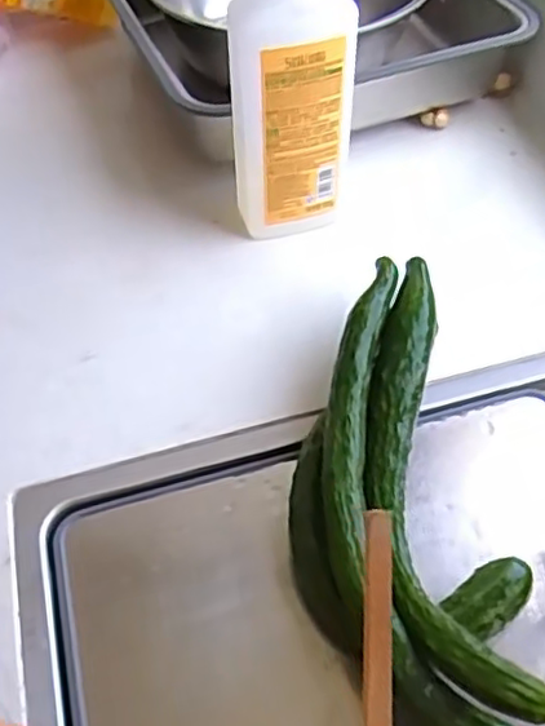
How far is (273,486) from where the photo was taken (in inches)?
20.20

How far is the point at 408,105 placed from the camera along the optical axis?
68.4 centimetres

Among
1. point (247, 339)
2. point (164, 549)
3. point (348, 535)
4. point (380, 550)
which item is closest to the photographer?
point (380, 550)

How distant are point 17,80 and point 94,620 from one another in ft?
1.955

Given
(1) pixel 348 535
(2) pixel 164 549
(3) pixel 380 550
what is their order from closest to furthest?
1. (3) pixel 380 550
2. (1) pixel 348 535
3. (2) pixel 164 549

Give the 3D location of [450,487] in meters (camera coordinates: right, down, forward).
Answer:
(0.116, 0.081, 0.513)

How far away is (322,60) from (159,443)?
11.41 inches

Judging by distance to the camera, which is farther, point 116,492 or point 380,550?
point 116,492

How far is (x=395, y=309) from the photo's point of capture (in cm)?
52.3

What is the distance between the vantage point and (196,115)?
598 millimetres

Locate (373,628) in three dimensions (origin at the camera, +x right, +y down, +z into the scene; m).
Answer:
(0.039, 0.101, 0.304)

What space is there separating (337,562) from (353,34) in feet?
1.150

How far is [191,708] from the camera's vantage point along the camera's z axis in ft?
1.481

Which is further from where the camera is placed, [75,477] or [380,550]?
[75,477]

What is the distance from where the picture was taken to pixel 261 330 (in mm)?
584

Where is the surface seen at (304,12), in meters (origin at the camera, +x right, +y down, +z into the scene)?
(0.021, -0.233, 0.490)

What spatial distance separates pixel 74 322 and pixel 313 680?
31.4cm

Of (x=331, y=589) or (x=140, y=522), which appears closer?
(x=331, y=589)

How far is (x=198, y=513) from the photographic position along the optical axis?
50.7 centimetres

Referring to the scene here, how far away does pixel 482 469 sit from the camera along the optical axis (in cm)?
52.1

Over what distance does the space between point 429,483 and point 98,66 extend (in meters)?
0.604

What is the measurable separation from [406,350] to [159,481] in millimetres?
185

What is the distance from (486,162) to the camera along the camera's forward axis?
2.407 ft
